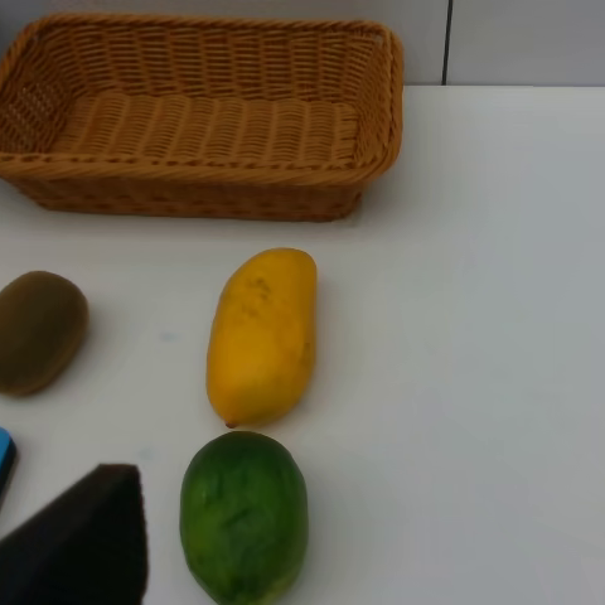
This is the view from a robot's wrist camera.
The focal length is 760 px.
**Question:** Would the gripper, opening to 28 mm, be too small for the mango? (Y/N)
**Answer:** Y

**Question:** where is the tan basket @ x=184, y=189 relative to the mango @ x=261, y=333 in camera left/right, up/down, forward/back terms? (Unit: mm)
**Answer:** left by 61 mm; up by 89 mm; forward by 82 mm

